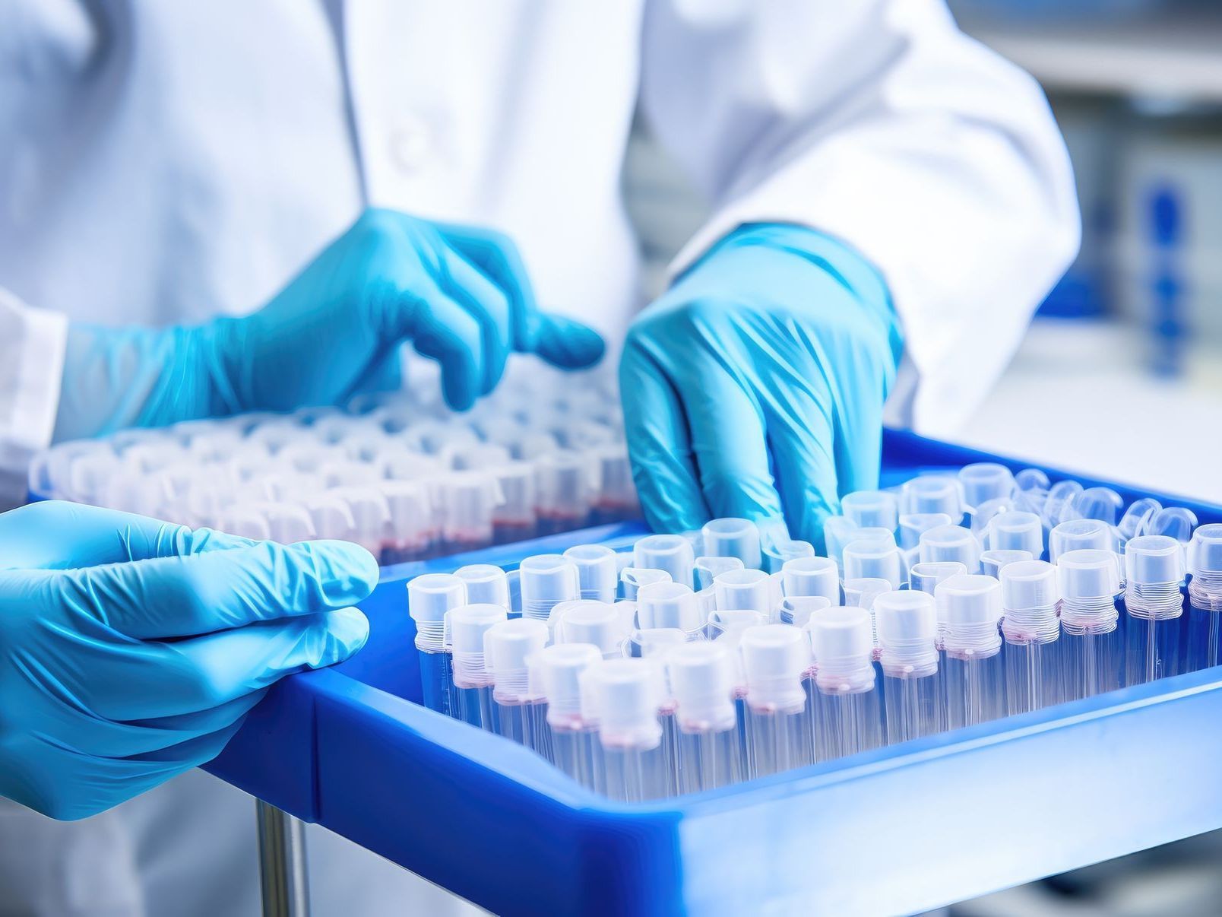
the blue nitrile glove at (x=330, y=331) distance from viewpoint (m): 0.859
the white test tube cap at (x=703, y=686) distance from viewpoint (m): 0.570
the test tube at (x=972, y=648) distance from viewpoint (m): 0.612
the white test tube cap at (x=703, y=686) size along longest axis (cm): 2.4
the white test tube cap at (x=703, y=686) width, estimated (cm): 1.7
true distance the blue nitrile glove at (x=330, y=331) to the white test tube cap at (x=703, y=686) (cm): 33.7
